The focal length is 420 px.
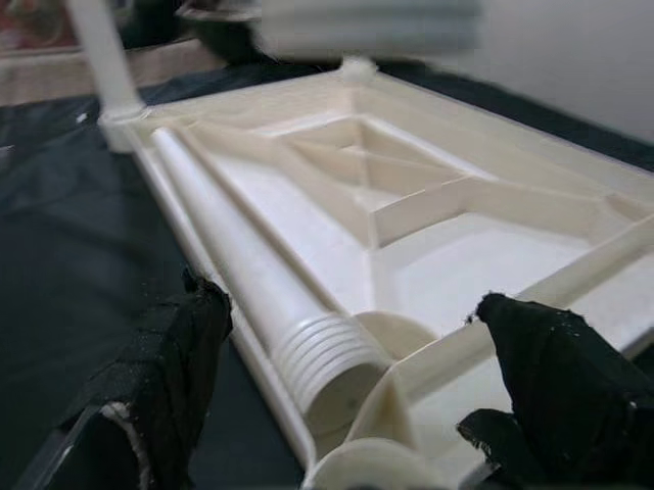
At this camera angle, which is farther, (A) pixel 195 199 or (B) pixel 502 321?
(A) pixel 195 199

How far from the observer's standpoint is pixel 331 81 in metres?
0.50

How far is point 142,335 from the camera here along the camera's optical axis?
2.86 inches

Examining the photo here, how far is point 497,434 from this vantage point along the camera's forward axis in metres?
0.09

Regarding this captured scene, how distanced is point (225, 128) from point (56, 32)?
2.290 ft

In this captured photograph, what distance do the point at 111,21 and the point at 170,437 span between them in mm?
433

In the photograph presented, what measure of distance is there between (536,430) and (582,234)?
0.26m

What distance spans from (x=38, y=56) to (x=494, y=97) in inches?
35.28

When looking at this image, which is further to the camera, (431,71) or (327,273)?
(431,71)

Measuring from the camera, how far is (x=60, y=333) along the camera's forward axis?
243mm

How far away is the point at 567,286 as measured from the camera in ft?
0.79

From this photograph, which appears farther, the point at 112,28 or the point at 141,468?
the point at 112,28

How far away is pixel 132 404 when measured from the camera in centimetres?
6.0

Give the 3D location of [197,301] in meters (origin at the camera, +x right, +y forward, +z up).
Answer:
(-0.029, 0.089, -0.012)

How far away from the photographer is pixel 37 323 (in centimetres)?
24.9

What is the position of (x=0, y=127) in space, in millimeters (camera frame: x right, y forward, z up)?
(-375, 471, 135)

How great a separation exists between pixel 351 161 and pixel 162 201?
0.16 m

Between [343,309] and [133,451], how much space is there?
6.04 inches

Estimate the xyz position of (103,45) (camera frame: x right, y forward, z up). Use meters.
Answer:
(-0.215, 0.391, 0.189)

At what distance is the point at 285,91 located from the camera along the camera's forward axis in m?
0.47

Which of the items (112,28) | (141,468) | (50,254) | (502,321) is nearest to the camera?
(141,468)

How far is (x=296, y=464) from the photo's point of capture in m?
0.18

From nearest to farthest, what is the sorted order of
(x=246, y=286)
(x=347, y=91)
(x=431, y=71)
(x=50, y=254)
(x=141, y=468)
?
1. (x=141, y=468)
2. (x=246, y=286)
3. (x=50, y=254)
4. (x=347, y=91)
5. (x=431, y=71)
